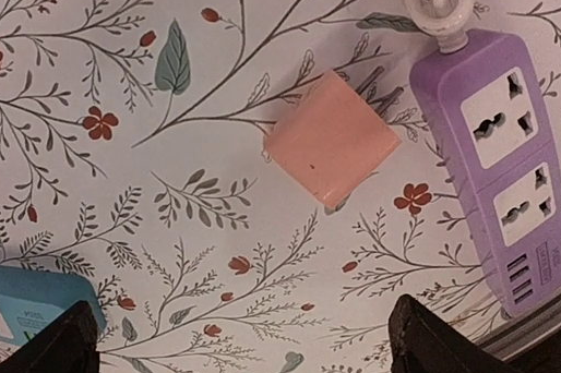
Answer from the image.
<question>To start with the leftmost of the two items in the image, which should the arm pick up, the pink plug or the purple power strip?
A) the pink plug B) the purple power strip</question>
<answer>A) the pink plug</answer>
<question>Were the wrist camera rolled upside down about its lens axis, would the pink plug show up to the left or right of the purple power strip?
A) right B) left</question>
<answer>A) right</answer>
